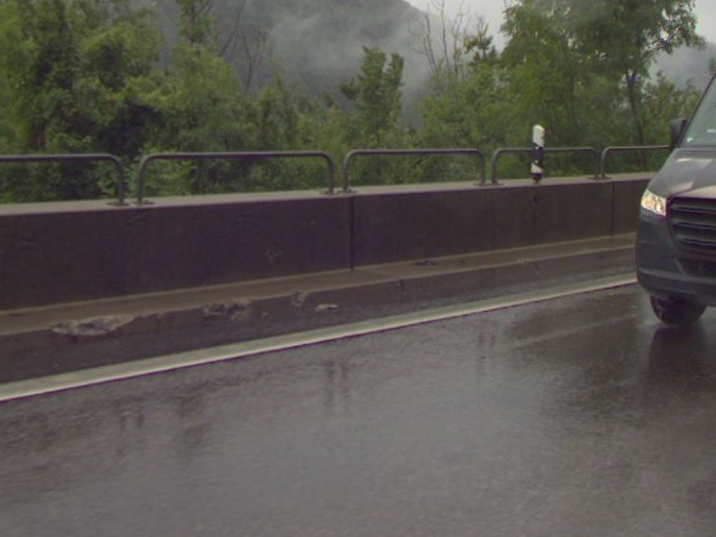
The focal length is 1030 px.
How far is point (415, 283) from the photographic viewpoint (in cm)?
989

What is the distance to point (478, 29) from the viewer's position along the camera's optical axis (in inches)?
1427

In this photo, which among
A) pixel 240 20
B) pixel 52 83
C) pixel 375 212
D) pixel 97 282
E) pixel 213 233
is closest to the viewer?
pixel 97 282

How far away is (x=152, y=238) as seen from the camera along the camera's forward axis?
842 centimetres

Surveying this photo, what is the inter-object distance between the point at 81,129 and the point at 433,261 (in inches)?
321

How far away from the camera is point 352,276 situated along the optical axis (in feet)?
31.6

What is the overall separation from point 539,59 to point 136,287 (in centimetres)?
1928

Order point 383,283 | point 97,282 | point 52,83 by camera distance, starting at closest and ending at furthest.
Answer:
point 97,282
point 383,283
point 52,83

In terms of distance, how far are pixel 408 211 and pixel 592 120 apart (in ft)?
53.7

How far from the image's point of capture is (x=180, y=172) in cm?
1411

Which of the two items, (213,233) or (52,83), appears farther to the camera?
(52,83)

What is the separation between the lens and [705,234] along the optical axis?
7.85 meters

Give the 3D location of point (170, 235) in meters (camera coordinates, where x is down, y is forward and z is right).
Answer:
(-0.26, 8.48, -1.56)

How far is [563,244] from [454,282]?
2.97 meters

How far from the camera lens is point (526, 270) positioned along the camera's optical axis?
1128 cm

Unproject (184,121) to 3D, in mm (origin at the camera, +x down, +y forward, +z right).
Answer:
(-2197, 15854, -2707)

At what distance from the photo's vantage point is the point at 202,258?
345 inches

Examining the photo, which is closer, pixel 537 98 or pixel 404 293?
pixel 404 293

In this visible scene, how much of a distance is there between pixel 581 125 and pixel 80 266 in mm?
18168

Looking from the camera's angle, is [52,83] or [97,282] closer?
[97,282]

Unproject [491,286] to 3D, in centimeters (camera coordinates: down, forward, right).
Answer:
(15, 1017, 124)

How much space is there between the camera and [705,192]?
7953 millimetres

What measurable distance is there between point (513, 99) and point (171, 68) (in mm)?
10900
